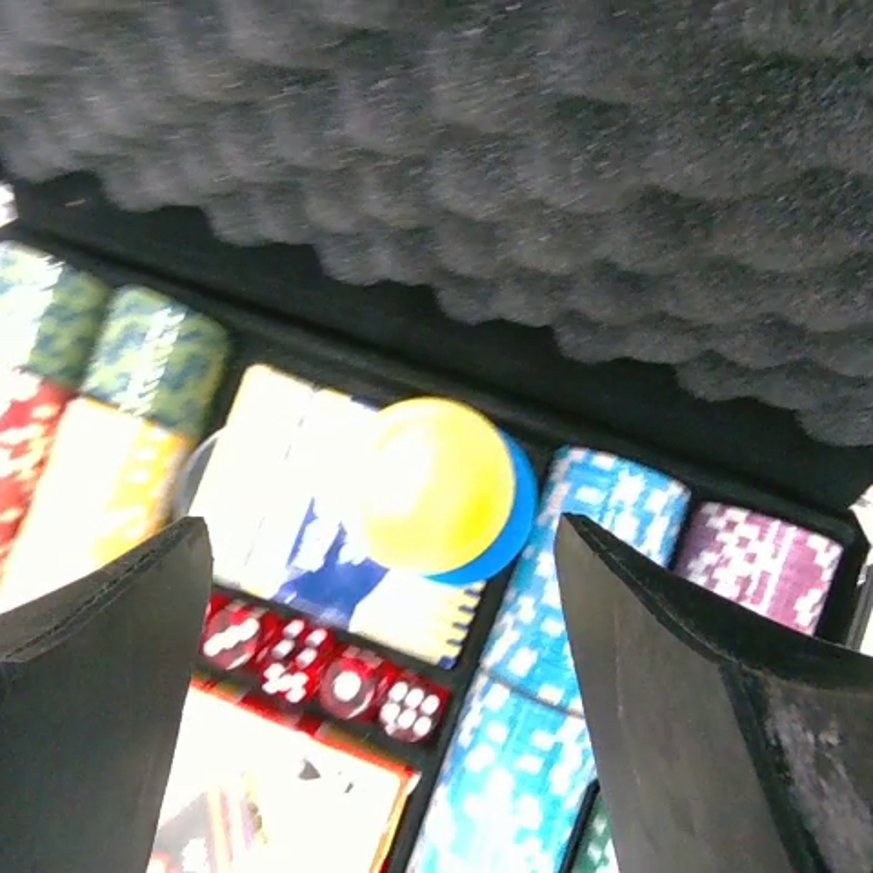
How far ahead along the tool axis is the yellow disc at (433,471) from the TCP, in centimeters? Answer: 4
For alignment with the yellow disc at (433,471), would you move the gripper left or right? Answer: right
